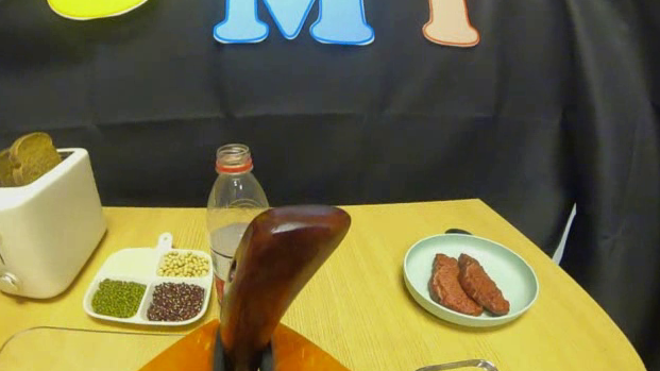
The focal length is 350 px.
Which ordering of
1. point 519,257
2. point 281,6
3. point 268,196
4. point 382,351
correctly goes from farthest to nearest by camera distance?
point 268,196 → point 281,6 → point 519,257 → point 382,351

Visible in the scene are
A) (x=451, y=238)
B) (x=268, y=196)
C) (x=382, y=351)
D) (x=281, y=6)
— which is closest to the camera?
(x=382, y=351)

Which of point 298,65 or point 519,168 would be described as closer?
point 298,65

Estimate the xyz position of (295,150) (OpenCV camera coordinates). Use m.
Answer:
(-0.074, -0.088, 0.752)

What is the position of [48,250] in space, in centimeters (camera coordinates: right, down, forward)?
(-34.0, 9.8, 31.1)

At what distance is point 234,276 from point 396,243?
487 mm

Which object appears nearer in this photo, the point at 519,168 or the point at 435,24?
the point at 435,24

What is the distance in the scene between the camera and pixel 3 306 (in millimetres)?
276

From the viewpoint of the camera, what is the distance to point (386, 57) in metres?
0.72

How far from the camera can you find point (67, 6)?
1.582 ft

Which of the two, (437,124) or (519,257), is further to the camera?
(437,124)

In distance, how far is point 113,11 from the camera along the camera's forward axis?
533 mm

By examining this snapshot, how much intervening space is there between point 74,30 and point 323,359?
81.7 centimetres

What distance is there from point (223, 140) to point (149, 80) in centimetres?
22.5

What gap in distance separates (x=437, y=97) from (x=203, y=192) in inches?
23.95

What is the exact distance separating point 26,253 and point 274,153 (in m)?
0.55

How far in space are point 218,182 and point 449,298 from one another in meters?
0.32

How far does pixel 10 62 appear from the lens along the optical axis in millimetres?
473

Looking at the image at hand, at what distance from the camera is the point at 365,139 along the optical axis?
2.541ft

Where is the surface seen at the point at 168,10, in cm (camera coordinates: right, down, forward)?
(-31.5, -42.7, 57.6)

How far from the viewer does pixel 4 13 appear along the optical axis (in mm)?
414

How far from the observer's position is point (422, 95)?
762 mm

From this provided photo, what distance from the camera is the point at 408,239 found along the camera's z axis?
570 millimetres
